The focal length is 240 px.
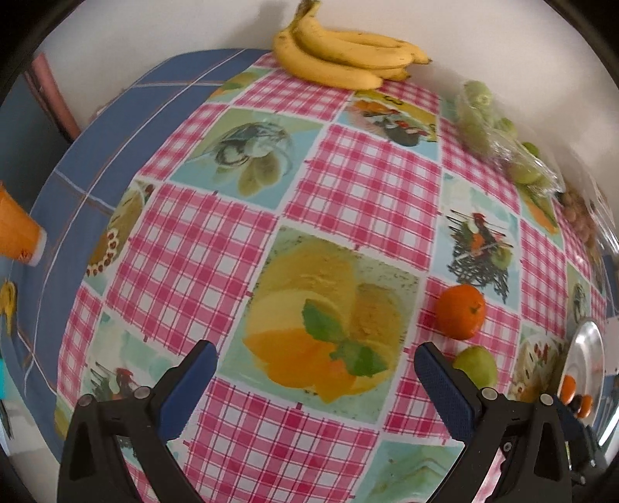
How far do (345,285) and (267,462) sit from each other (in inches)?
5.41

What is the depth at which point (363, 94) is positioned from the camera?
0.777 ft

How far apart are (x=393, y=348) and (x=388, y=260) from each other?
0.06 meters

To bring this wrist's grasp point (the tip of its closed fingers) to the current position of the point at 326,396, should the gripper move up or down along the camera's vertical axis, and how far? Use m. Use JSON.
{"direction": "down", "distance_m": 0.046}

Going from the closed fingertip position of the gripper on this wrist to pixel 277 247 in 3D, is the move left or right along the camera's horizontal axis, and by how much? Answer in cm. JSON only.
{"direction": "left", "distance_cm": 2.5}

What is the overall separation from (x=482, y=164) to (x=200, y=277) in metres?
0.32

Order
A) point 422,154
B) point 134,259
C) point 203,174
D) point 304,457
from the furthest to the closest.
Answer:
point 422,154 → point 203,174 → point 134,259 → point 304,457

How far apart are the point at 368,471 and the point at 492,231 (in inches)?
9.45

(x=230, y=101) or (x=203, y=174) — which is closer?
(x=203, y=174)

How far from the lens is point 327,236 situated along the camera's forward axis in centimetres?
17.1

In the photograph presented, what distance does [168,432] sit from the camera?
55mm

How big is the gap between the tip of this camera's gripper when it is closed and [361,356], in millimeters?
43

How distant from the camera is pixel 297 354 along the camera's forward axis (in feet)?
0.48

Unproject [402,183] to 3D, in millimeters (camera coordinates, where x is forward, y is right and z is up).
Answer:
(191, 79, 79)

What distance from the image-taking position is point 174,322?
145mm

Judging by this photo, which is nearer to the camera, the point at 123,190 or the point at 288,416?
the point at 288,416

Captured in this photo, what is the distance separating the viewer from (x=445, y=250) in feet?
0.58

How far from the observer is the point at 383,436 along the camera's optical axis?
132 mm

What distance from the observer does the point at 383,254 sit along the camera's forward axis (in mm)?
170

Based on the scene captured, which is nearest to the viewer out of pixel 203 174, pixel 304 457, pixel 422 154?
pixel 304 457

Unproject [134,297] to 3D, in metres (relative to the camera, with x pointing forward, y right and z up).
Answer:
(0.147, -0.141, -0.020)

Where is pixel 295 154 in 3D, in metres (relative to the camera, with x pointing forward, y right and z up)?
(0.193, -0.016, 0.105)

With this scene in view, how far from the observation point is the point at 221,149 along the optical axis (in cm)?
19.2

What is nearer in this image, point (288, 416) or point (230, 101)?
point (288, 416)

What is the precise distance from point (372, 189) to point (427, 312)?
0.11 meters

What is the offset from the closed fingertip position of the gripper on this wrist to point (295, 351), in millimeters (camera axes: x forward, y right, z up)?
(17, -11, -16)

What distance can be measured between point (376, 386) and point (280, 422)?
68mm
